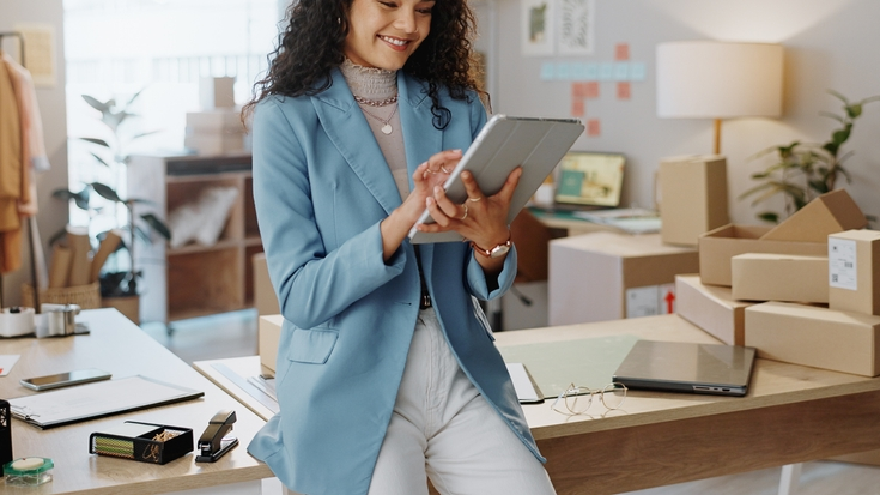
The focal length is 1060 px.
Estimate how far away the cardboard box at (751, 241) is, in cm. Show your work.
Edge pixels: (701, 281), (826, 242)
True size ≈ 32.1 cm
Size in the image = √((826 − 701)² + (281 − 242)²) = 131 px
Distance = focal length × true size ÷ size in the image = 1060 × 32.1 ÷ 131 = 259.7 cm
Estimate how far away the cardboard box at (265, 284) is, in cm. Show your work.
Edge pixels: (254, 254), (269, 315)
True size ≈ 22.4 cm
Size in the image = √((269 − 254)² + (315 − 254)²) = 63 px
Distance = focal length × true size ÷ size in the image = 1060 × 22.4 ÷ 63 = 376.9 cm
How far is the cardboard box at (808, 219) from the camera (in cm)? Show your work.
Edge pixels: (762, 239), (857, 205)
True size ≈ 24.8 cm
Size in the image = √((857 − 762)² + (239 − 205)²) = 101 px
Distance = focal length × true size ÷ size in the image = 1060 × 24.8 ÷ 101 = 260.3 cm
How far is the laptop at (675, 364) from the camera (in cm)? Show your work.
Edge pixels: (618, 365), (752, 373)
True size ≈ 27.1 cm
Size in the image = √((752 − 618)² + (373 − 365)²) = 134 px
Distance = focal length × true size ÷ size in the image = 1060 × 27.1 ÷ 134 = 214.4 cm
